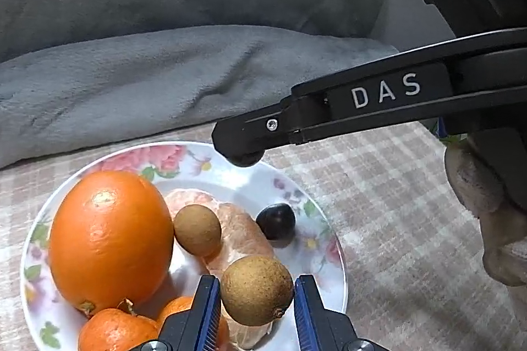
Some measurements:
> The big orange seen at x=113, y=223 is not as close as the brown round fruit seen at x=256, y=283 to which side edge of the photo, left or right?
right
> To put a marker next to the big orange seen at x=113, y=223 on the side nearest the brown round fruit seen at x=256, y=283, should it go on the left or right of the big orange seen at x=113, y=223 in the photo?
right
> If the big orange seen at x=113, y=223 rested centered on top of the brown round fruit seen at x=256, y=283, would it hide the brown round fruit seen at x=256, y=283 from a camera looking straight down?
yes
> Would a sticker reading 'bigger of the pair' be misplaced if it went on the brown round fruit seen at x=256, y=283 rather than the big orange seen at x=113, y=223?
yes
